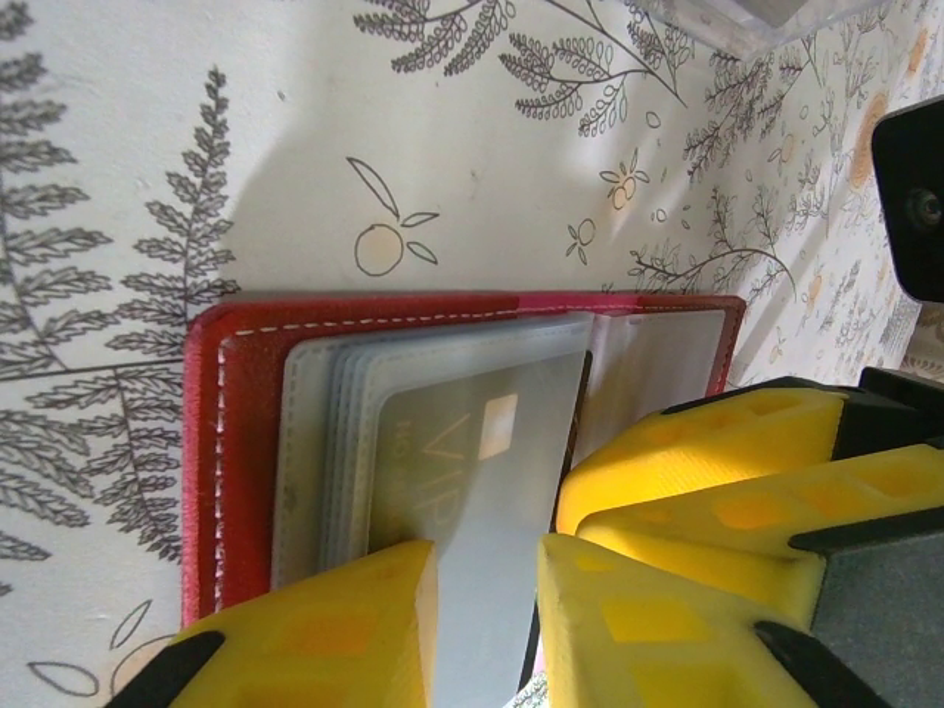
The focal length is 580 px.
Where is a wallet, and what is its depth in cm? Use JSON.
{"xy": [562, 369], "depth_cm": 11.0}
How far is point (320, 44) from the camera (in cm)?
7.0
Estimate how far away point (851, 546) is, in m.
0.077
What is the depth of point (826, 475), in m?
0.096
